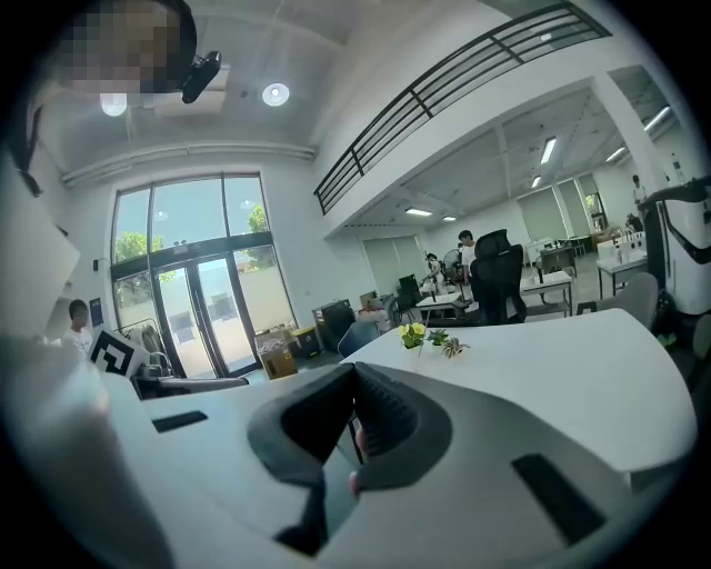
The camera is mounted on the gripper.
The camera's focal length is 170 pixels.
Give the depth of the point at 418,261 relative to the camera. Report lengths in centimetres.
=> Looks like 564 centimetres.
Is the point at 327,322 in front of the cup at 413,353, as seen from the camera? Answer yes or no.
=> No.
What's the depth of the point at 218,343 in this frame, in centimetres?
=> Looks like 247 centimetres.
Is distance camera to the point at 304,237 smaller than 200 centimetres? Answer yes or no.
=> No.
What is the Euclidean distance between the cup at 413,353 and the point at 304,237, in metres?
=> Estimated: 3.50 metres.
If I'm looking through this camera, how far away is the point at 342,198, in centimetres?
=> Depth: 304 centimetres.
